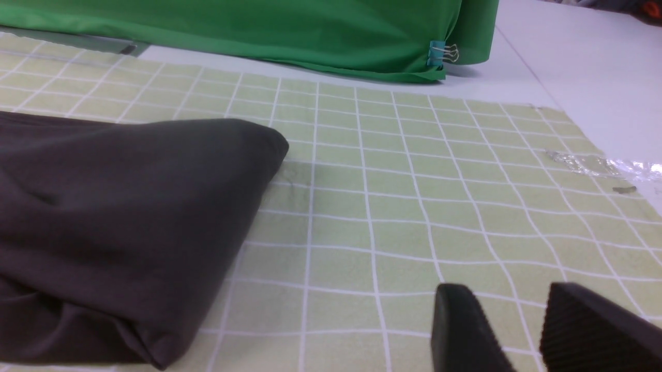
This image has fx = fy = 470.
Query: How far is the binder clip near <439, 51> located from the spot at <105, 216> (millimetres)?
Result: 516 millimetres or so.
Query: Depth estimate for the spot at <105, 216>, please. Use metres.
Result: Around 0.270 metres.
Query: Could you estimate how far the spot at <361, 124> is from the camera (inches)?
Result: 21.1 inches, roughly.
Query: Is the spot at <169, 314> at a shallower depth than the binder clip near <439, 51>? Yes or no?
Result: Yes.
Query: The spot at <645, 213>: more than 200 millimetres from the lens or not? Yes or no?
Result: Yes.
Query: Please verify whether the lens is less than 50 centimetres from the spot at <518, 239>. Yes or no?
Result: Yes.
